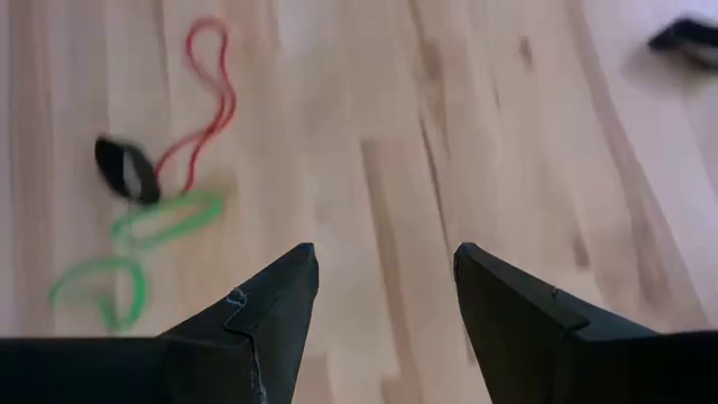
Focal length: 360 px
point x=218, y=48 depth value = 270 mm
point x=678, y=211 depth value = 232 mm
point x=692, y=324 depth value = 220 mm
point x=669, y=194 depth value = 234 mm
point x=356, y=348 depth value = 228 mm
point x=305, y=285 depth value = 90 mm
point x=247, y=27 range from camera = 272 mm
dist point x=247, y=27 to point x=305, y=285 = 246 mm
